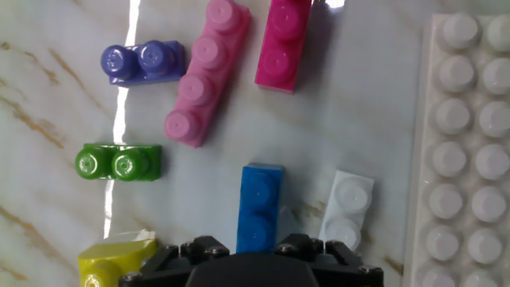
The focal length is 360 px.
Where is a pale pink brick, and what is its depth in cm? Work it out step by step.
Location: (205, 73)
Edges: (189, 65), (227, 79)
Apparent span = sqrt((227 - 189)**2 + (79 - 65)**2) = 40 px
Physical span ~ 3.5 cm
Depth = focal length * physical span / apparent span = 360 * 3.5 / 40 = 31.5 cm
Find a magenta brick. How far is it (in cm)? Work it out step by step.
Location: (282, 41)
Edges: (264, 39), (302, 47)
Apparent span = sqrt((302 - 264)**2 + (47 - 39)**2) = 39 px
Physical span ~ 3.1 cm
Depth = focal length * physical span / apparent span = 360 * 3.1 / 39 = 28.6 cm
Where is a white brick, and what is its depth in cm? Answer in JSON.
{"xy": [347, 209], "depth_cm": 28.1}
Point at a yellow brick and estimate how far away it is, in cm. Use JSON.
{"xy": [114, 261], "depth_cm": 29.5}
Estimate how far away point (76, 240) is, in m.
0.342
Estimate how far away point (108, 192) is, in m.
0.337
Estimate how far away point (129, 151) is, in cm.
30.0
